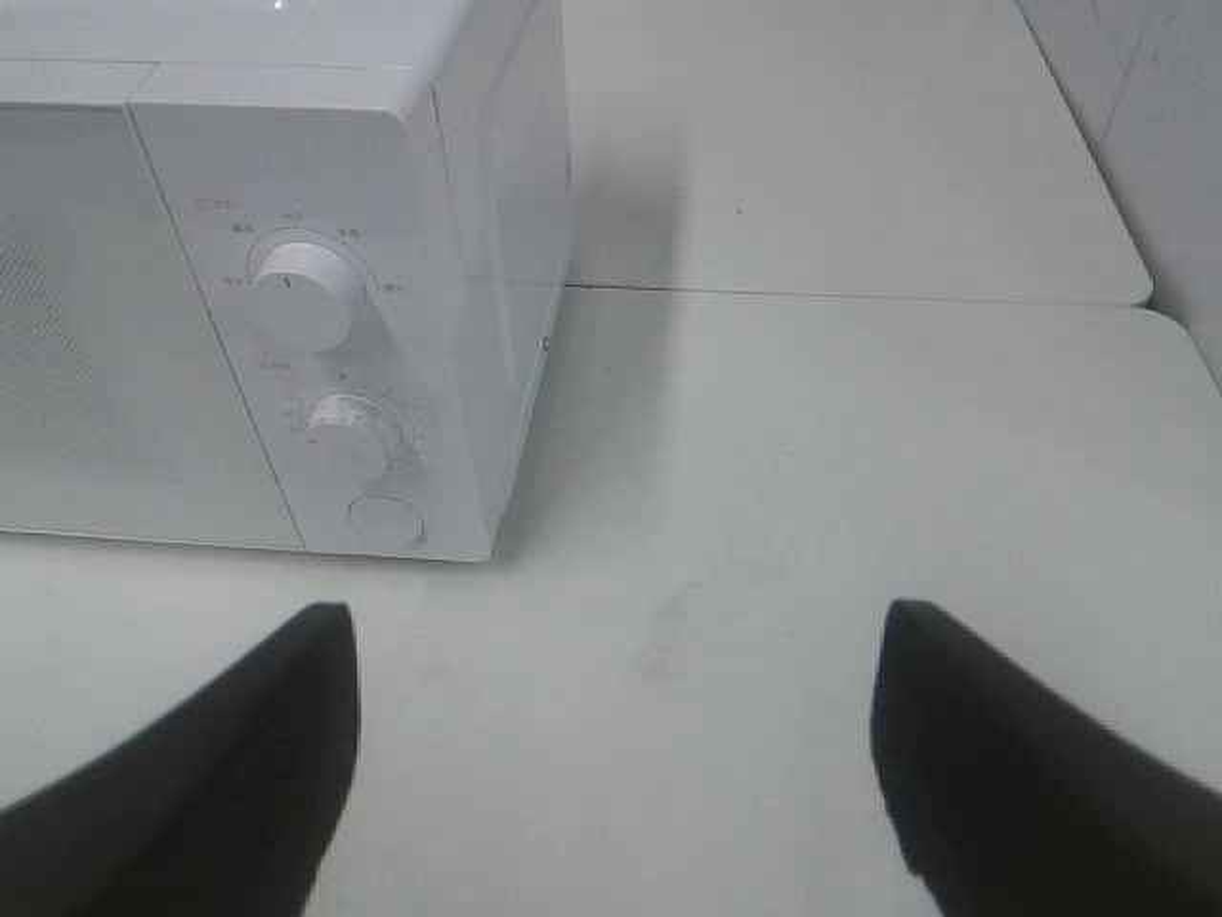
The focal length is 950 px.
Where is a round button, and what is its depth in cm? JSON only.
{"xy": [308, 291], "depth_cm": 33.4}
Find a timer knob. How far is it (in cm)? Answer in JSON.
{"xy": [354, 434], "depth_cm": 38.3}
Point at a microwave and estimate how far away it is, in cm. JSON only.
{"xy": [287, 214], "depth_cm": 33.2}
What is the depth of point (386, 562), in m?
0.486
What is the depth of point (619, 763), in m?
0.402
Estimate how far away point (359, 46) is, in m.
0.333
